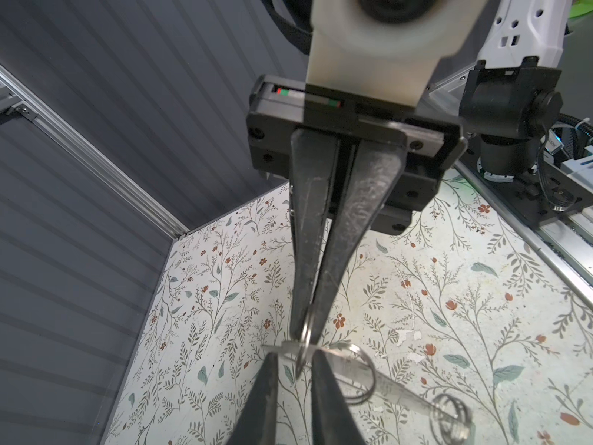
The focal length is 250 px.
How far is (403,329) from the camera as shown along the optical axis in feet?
1.028

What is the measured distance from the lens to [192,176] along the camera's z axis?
2.287ft

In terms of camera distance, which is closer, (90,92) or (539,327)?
(539,327)

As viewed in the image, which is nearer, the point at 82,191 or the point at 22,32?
the point at 22,32

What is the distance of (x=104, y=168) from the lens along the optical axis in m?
0.640

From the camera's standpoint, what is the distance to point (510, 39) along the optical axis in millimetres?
265

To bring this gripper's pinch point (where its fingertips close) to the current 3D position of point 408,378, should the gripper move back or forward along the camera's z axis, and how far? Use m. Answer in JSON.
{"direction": "forward", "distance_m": 0.187}

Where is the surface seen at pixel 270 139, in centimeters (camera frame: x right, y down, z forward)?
(-1.3, -3.7, 12.1)

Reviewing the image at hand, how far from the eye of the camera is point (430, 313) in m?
0.310

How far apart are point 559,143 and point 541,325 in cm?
25.3

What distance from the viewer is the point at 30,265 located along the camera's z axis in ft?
1.491

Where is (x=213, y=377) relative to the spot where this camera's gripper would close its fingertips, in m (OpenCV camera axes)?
(-0.132, 0.183, 0.307)

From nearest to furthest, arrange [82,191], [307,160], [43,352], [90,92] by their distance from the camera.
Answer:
1. [307,160]
2. [43,352]
3. [90,92]
4. [82,191]

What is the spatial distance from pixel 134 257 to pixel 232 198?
0.978ft

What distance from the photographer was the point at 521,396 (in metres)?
0.233

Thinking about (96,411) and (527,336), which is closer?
(527,336)

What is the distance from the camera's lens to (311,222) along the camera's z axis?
0.101m

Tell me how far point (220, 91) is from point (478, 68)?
47.8 centimetres

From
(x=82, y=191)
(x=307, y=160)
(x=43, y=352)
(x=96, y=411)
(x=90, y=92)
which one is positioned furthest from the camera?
(x=82, y=191)

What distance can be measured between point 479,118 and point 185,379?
0.566m

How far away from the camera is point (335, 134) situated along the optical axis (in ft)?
0.360

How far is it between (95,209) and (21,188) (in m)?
0.135

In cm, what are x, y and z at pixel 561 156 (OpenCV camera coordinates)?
(36.7, -8.6, 35.1)

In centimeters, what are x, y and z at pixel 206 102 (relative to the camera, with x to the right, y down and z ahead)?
(-20.7, -25.9, 57.3)

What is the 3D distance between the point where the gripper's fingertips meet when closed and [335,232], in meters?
0.051

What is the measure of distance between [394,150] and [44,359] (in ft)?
2.069

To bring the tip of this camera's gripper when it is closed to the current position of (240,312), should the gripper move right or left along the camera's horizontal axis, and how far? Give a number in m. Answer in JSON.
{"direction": "left", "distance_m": 0.101}
